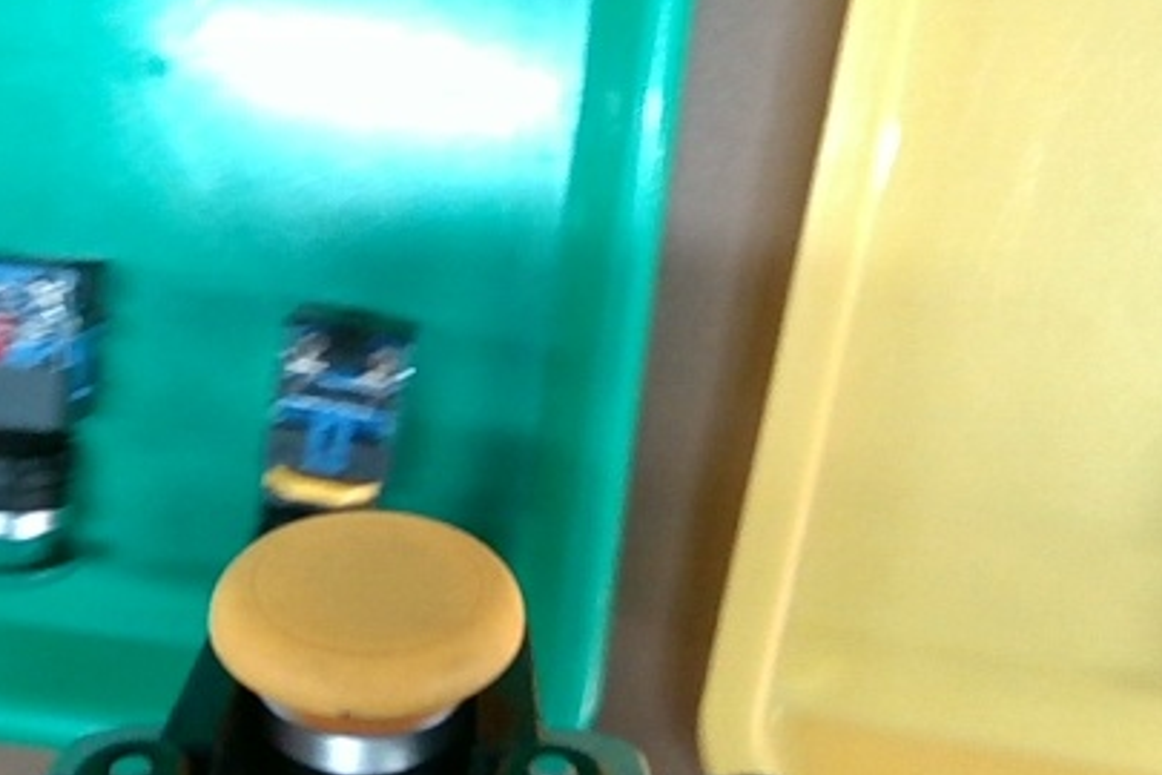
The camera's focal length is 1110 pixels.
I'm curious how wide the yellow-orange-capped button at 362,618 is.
3.8 centimeters
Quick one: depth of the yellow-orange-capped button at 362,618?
13.0 centimeters
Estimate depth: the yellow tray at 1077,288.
27.5 centimeters
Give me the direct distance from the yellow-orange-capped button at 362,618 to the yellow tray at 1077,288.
22.4 centimeters
